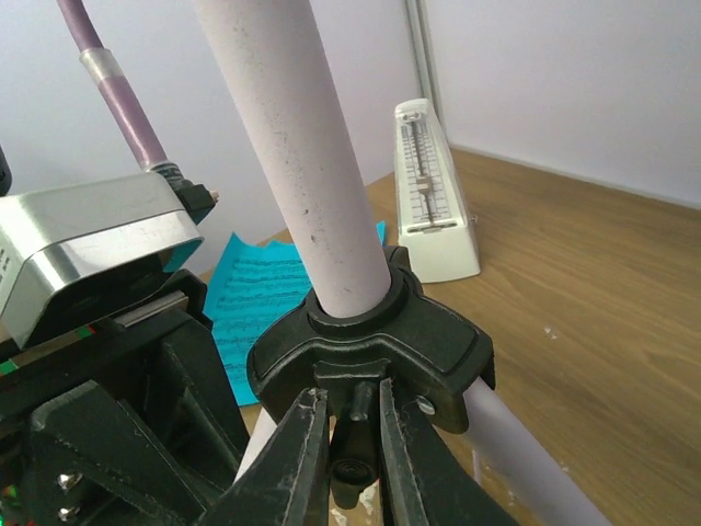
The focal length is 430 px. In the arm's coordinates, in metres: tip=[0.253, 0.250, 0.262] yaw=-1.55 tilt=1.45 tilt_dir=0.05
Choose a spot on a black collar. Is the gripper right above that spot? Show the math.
Black collar: at (367, 341)
Spot straight below the gripper: (354, 412)
Gap right in the picture ≈ 0.006 m
Gap up in the picture ≈ 0.010 m
Picture right, in the arm's axes = (cos(yaw), sin(yaw)) = (cos(-1.55), sin(-1.55)) = (0.021, -1.000)
Picture up, in the arm's axes = (-sin(yaw), cos(yaw)) = (1.000, 0.021)
Move = gap right × picture right + gap up × picture up = 0.006 × (0.021, -1.000) + 0.010 × (1.000, 0.021) = (0.010, -0.006) m
Goal = tip + move = (0.253, 0.250) + (0.010, -0.006) = (0.263, 0.244) m
Distance to move = √(0.010² + (-0.006)²) = 0.012 m
Lined up (within 0.02 m)? 0.012 < 0.02, so yes
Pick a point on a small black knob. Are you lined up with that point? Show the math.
Small black knob: at (353, 433)
Spot straight below the gripper: (354, 412)
Gap right in the picture ≈ 0.001 m
Gap up in the picture ≈ -0.008 m
Picture right, in the arm's axes = (cos(yaw), sin(yaw)) = (cos(-1.55), sin(-1.55)) = (0.021, -1.000)
Picture up, in the arm's axes = (-sin(yaw), cos(yaw)) = (1.000, 0.021)
Move = gap right × picture right + gap up × picture up = 0.001 × (0.021, -1.000) + (-0.008) × (1.000, 0.021) = (-0.008, -0.001) m
Goal = tip + move = (0.253, 0.250) + (-0.008, -0.001) = (0.245, 0.249) m
Distance to move = √((-0.008)² + (-0.001)²) = 0.008 m
Lined up (within 0.02 m)? 0.008 < 0.02, so yes
